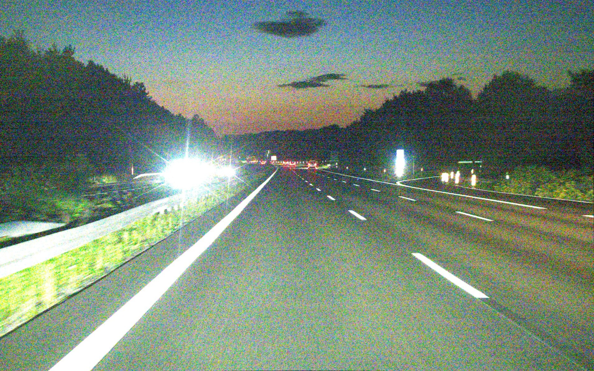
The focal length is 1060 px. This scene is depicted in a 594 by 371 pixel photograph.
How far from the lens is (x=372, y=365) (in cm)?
843

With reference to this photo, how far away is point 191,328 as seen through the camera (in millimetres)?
10284

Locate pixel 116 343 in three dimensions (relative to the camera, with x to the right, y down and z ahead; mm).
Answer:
(-1568, 1407, 9296)

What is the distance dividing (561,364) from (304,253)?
10.6 metres

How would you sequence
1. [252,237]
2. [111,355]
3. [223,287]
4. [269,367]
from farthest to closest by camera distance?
1. [252,237]
2. [223,287]
3. [111,355]
4. [269,367]

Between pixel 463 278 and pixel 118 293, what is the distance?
16.0ft

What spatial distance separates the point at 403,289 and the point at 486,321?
9.27 ft

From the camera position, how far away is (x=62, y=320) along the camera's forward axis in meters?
10.6

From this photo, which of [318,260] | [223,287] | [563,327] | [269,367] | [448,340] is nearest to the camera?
[269,367]

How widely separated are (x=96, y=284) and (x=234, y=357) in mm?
6429

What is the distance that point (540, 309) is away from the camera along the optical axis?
11.7 metres

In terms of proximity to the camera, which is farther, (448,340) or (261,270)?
(261,270)

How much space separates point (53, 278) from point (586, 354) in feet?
21.7

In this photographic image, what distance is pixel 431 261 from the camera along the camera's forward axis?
1765cm

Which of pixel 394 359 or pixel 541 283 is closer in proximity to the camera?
pixel 394 359

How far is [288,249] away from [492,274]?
509 cm

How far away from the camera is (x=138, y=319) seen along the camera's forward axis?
35.2 feet

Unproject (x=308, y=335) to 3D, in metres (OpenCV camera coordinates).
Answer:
(0.12, 1.42, 9.84)

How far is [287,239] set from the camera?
22622 mm

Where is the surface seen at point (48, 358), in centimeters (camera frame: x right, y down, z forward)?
(-198, 141, 849)

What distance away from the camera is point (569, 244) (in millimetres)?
21959

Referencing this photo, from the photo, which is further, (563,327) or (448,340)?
(563,327)

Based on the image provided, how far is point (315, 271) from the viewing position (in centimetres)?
1595
